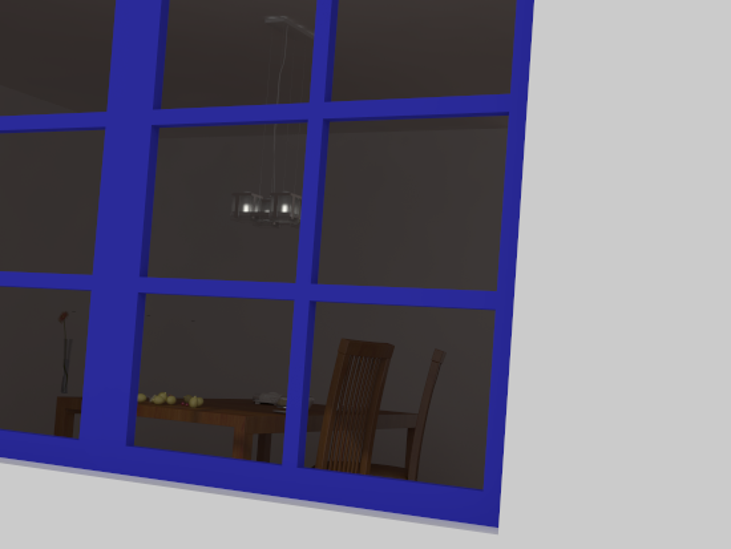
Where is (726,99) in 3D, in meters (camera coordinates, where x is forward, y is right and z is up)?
(1.81, 0.53, 0.26)

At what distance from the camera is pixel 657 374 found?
1813 millimetres

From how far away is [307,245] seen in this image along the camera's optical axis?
217 centimetres

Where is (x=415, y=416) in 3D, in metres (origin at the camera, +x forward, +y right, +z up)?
(5.94, 0.25, -0.71)

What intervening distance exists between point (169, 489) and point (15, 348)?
5414 mm

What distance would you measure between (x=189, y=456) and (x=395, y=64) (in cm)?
411

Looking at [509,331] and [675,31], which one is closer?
[675,31]

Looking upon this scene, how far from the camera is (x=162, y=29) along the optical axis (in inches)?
93.3

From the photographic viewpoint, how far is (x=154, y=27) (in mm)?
2362

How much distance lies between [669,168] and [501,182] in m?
5.63

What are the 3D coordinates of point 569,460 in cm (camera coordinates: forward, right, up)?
(185, 31, -29)

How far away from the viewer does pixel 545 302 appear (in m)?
1.89

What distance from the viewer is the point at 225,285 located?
2.24 meters

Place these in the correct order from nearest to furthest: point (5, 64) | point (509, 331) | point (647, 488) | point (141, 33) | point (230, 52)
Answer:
point (647, 488)
point (509, 331)
point (141, 33)
point (230, 52)
point (5, 64)

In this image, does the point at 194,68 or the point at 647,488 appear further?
the point at 194,68

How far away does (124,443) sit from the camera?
2.30m

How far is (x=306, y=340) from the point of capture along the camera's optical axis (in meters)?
2.15

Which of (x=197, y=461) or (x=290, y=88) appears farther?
(x=290, y=88)

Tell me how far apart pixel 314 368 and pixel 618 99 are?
6070 mm

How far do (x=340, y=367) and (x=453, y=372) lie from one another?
2.96 m

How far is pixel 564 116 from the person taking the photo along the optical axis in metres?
1.91

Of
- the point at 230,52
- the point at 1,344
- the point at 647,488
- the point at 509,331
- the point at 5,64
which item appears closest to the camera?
the point at 647,488

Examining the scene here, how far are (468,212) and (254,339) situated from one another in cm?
172
